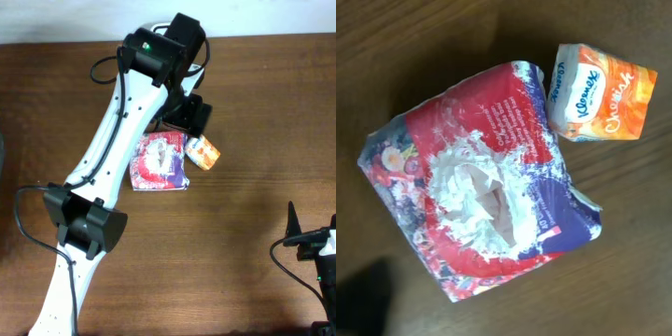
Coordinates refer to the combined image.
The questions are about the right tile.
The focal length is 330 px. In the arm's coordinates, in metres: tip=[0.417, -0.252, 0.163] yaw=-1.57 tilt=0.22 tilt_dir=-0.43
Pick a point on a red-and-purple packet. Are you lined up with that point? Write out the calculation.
Red-and-purple packet: at (482, 190)
Where the gripper would land: (535, 167)
Gap right in the picture ≈ -0.032 m
Gap up in the picture ≈ -0.013 m
Picture right, in the arm's axes = (cos(yaw), sin(yaw)) = (cos(-1.57), sin(-1.57)) = (0.001, -1.000)
Picture up, in the arm's axes = (-sin(yaw), cos(yaw)) = (1.000, 0.001)
Move = gap right × picture right + gap up × picture up = -0.032 × (0.001, -1.000) + (-0.013) × (1.000, 0.001) = (-0.013, 0.032) m
Target = tip + move = (0.417, -0.252) + (-0.013, 0.032) = (0.404, -0.220) m
Distance to move = √((-0.013)² + 0.032²) = 0.035 m
Lined up (within 0.02 m)? 0.035 ≥ 0.02, so no
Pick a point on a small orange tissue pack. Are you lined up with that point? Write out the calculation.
Small orange tissue pack: at (601, 94)
Where the gripper would land: (535, 167)
Gap right in the picture ≈ 0.042 m
Gap up in the picture ≈ 0.042 m
Picture right, in the arm's axes = (cos(yaw), sin(yaw)) = (cos(-1.57), sin(-1.57)) = (0.001, -1.000)
Picture up, in the arm's axes = (-sin(yaw), cos(yaw)) = (1.000, 0.001)
Move = gap right × picture right + gap up × picture up = 0.042 × (0.001, -1.000) + 0.042 × (1.000, 0.001) = (0.042, -0.042) m
Target = tip + move = (0.417, -0.252) + (0.042, -0.042) = (0.459, -0.294) m
Distance to move = √(0.042² + (-0.042)²) = 0.059 m
Lined up (within 0.02 m)? 0.059 ≥ 0.02, so no
